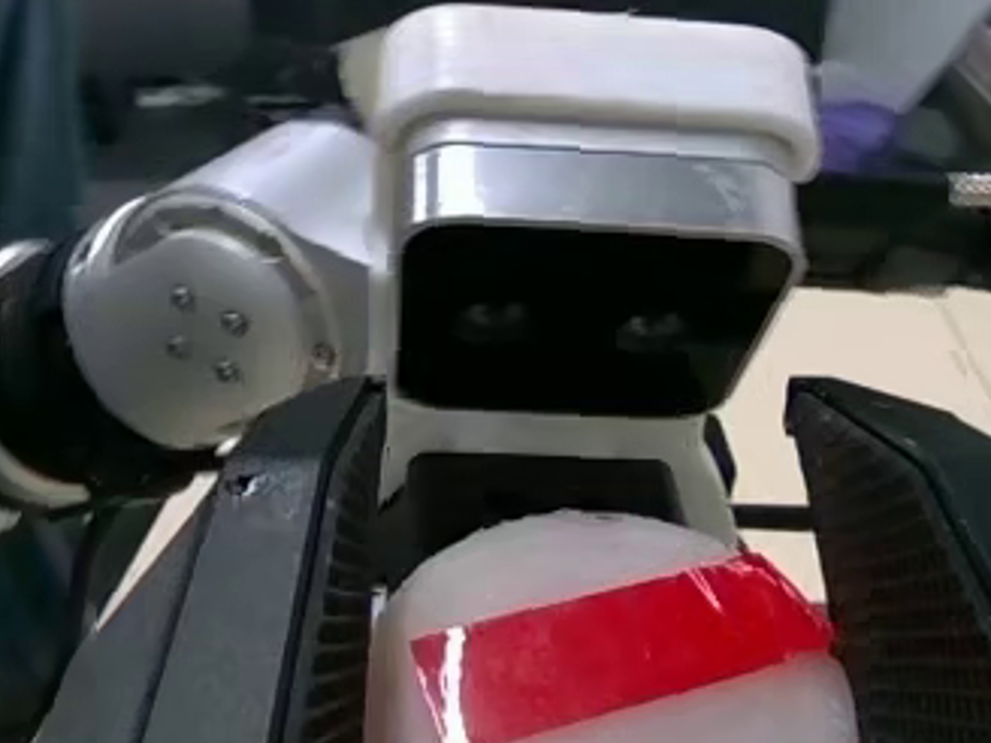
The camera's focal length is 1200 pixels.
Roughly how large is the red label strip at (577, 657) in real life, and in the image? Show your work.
Actual span: about 3.1 cm
Opposite edges: (431, 700), (796, 593)
Apparent span = sqrt((796 - 431)^2 + (700 - 593)^2) = 380 px
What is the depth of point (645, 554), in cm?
10.0
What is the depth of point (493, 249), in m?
0.118
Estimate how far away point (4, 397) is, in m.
0.263
